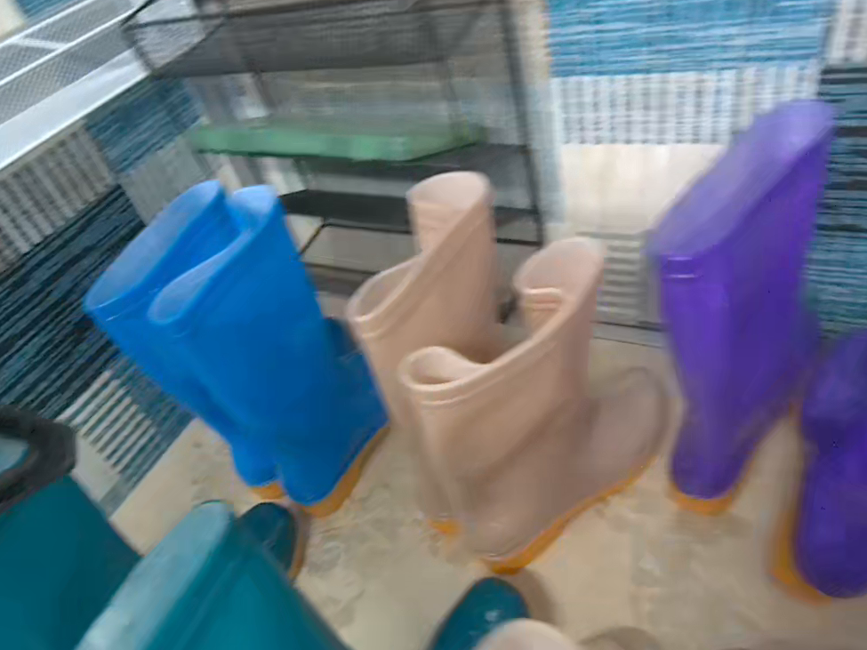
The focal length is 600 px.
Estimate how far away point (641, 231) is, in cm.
63.3
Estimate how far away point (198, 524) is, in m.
0.281
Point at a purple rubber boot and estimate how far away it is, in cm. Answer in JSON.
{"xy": [728, 243], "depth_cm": 33.7}
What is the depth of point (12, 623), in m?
0.312
